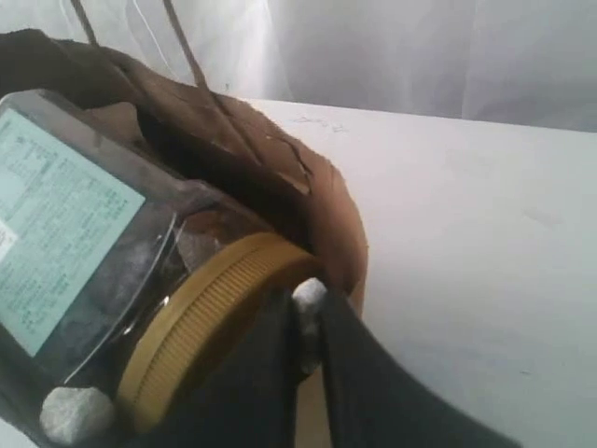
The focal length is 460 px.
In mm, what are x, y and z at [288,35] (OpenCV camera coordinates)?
(-12, -226, 621)

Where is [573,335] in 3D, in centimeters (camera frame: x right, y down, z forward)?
(22.4, 10.7, 37.8)

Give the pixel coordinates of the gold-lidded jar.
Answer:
[201, 328]

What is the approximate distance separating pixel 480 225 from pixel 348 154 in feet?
0.523

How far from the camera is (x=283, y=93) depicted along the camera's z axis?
706 millimetres

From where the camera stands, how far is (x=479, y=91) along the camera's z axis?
1.919ft

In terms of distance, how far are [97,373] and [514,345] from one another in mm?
341

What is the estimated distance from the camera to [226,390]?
0.072m

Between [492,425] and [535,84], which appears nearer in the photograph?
[492,425]

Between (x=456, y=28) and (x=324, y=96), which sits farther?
(x=324, y=96)

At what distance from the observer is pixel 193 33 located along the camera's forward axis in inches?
26.85

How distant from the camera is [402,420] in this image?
65 millimetres

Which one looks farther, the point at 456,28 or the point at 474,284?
the point at 456,28

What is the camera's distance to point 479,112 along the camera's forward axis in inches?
23.92

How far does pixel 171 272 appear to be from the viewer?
0.153 metres

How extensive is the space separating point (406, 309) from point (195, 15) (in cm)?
49.9

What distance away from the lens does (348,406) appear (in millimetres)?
70

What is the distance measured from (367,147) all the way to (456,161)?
96 millimetres
